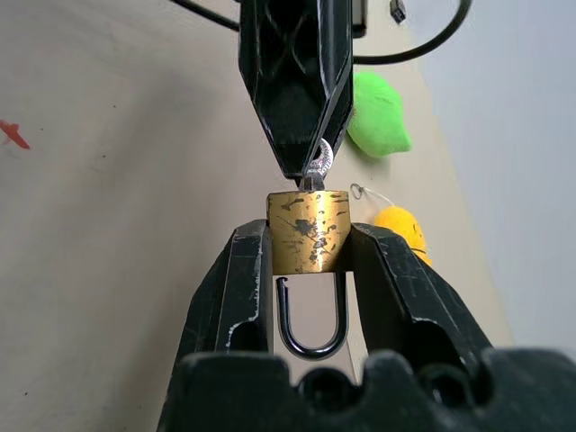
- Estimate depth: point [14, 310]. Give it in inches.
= 5.3
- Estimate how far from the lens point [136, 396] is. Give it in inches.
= 6.0
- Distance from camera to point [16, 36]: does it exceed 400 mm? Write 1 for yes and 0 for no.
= 0
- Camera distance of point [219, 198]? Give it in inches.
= 8.4
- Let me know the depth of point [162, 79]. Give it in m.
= 0.210
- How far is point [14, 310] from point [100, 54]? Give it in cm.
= 13.4
